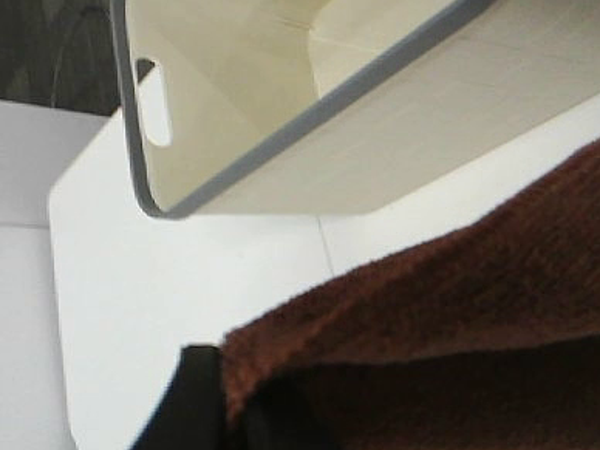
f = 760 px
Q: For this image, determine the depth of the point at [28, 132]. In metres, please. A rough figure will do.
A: 1.43 metres.
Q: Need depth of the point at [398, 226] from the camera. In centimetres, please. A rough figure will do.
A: 66 centimetres.
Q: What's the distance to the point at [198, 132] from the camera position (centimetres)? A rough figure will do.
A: 65 centimetres.
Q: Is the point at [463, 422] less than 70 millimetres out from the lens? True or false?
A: False.
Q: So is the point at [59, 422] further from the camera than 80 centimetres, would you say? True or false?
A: True.
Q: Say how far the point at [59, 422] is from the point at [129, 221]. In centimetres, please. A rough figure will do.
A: 30 centimetres.
